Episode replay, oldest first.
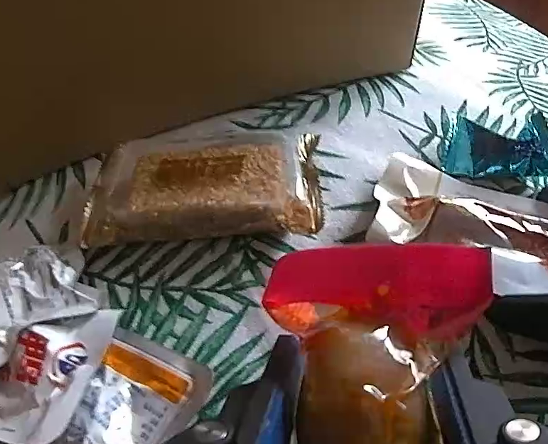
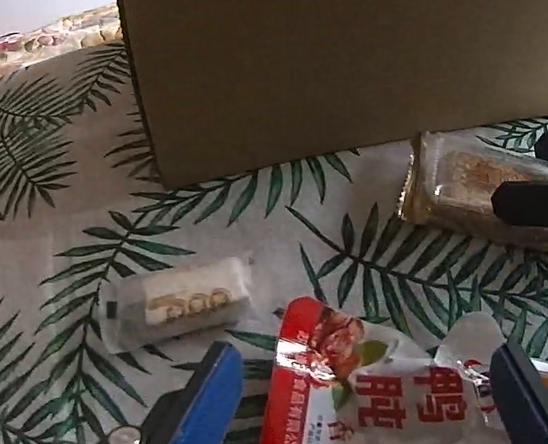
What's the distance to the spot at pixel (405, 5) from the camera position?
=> 6.4 inches
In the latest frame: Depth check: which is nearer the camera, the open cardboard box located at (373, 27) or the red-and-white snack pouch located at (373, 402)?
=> the red-and-white snack pouch
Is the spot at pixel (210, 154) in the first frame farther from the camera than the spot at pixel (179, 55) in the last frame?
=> yep
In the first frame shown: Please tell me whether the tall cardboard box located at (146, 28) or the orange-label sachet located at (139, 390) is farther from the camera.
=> the tall cardboard box
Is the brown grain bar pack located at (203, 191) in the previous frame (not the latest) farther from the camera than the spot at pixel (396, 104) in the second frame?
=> nope
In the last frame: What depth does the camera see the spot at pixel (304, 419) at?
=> 5.0 inches
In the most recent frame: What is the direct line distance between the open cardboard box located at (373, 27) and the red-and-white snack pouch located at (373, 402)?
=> 5.8 inches
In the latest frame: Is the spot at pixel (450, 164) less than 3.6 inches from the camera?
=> nope
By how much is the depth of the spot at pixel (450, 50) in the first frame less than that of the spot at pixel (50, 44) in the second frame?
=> 25.0 inches
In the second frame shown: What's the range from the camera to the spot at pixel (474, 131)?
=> 9.3 inches
